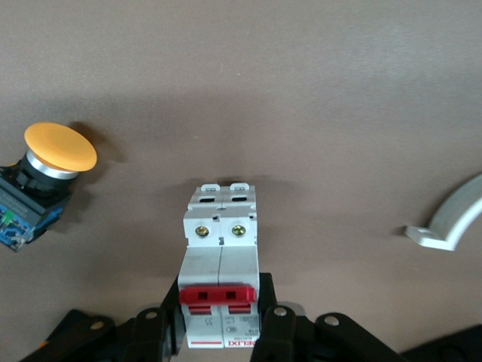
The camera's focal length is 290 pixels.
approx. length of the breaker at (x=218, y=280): 9 centimetres
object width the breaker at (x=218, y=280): 3 centimetres
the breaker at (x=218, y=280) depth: 13 centimetres
